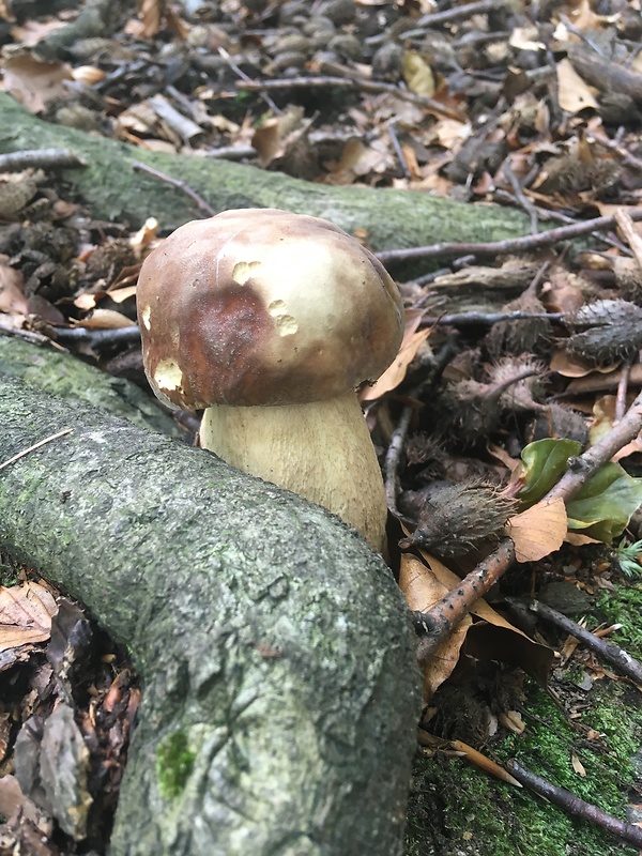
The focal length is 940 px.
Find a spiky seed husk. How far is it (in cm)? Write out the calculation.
Pixel: (460, 518)
Endpoints: (400, 541), (513, 499)
Span in pixels = √((513 − 400)² + (541 − 499)²) = 121 px
Real span ≈ 2.5 cm
Depth = focal length × real span / span in pixels = 940 × 2.5 / 121 = 19.4 cm
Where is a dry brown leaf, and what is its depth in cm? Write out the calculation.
Pixel: (422, 601)
Endpoints: (414, 556), (446, 677)
Span in pixels = √((446 − 414)² + (677 − 556)²) = 125 px
Real span ≈ 2.6 cm
Depth = focal length × real span / span in pixels = 940 × 2.6 / 125 = 19.6 cm
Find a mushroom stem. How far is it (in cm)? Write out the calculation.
Pixel: (307, 455)
Endpoints: (209, 408), (384, 493)
Span in pixels = √((384 − 209)² + (493 − 408)²) = 195 px
Real span ≈ 4.4 cm
Depth = focal length × real span / span in pixels = 940 × 4.4 / 195 = 21.2 cm
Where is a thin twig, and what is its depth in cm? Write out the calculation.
Pixel: (348, 82)
Endpoints: (237, 80), (459, 115)
Span in pixels = √((459 − 237)² + (115 − 80)²) = 225 px
Real span ≈ 9.8 cm
Depth = focal length × real span / span in pixels = 940 × 9.8 / 225 = 40.9 cm
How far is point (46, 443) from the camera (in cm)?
18.6
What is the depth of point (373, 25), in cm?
47.6
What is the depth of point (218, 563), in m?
0.151
